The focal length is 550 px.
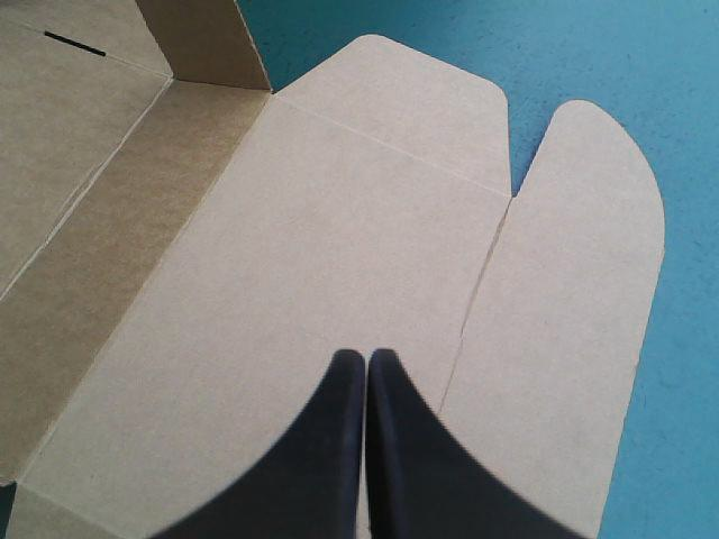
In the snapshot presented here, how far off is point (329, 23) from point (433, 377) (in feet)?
0.985

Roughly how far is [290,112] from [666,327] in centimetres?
28.9

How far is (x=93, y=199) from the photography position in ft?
1.232

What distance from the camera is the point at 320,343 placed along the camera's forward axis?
1.086ft

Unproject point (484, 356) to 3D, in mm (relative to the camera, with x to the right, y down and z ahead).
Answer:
(75, 68, 331)

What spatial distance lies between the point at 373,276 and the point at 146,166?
0.582 ft

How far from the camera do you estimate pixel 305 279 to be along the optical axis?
35.0 centimetres

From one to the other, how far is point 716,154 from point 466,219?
187mm

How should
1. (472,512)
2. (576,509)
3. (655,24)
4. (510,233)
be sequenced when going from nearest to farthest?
(472,512) → (576,509) → (510,233) → (655,24)

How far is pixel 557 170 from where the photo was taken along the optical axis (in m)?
0.391

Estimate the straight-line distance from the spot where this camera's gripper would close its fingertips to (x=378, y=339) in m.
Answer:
0.212

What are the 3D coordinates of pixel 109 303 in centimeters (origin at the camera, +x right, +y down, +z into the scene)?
(-15.2, 3.7, 34.1)

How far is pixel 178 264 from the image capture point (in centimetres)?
35.4

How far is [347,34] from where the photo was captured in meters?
0.453

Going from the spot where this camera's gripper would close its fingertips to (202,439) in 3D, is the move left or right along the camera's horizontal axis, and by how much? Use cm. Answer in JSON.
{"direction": "left", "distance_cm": 8.7}

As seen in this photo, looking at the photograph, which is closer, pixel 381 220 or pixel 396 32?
pixel 381 220

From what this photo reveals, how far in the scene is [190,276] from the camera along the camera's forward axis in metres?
0.350

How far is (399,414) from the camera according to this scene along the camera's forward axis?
90 millimetres

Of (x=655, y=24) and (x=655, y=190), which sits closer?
(x=655, y=190)

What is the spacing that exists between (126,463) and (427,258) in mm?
209

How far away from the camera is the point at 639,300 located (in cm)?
34.7

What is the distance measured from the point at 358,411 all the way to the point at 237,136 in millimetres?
336

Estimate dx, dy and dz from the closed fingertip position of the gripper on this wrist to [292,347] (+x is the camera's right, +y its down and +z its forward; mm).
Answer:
(-40, 30, 207)

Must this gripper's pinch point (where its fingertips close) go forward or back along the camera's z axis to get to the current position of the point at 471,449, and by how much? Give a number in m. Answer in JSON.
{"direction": "forward", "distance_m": 0.186}

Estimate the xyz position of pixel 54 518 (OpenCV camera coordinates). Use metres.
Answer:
(-0.157, 0.143, 0.289)

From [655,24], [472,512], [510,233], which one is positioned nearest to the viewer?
[472,512]
